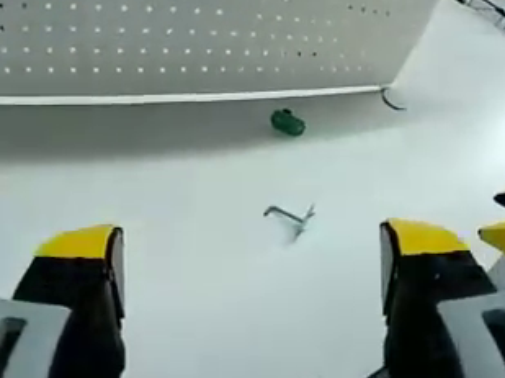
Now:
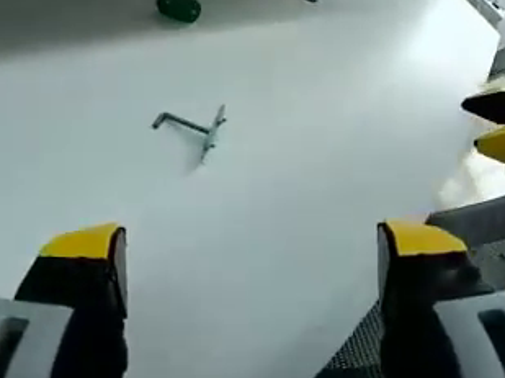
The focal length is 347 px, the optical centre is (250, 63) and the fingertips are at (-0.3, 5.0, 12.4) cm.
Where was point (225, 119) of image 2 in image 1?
[314, 213]
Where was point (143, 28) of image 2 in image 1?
[257, 140]
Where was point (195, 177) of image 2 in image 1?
[287, 253]
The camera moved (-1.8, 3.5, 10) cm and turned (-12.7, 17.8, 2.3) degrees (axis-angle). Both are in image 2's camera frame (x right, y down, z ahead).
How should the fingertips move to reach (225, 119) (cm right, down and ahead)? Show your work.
In image 1: (314, 213)
Lens distortion: too large to triangulate
Depth by eye ≈ 25.8 cm
Right of the camera = (x - centre x) · depth / focal length = (225 - 250) · 25.8 / 347 = -1.9 cm
Down from the camera = (y - centre y) · depth / focal length = (119 - 63) · 25.8 / 347 = 4.2 cm
Offset = (right, down, depth) - fingertips = (-1.9, 4.2, 25.8) - (-0.3, 5.0, 12.4) = (-1.6, -0.8, 13.4) cm
Is that point where the fingertips would close? no
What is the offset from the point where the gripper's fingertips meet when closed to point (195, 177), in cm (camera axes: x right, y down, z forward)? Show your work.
In image 1: (287, 253)
Lens distortion: too large to triangulate
Depth by eye ≈ 21.6 cm
Right of the camera ≈ -3.6 cm
Down from the camera ≈ 7.4 cm
Offset = (right, down, depth) - fingertips = (-3.6, 7.4, 21.6) - (-0.3, 5.0, 12.4) = (-3.3, 2.4, 9.2) cm
Is that point where the fingertips would close? no
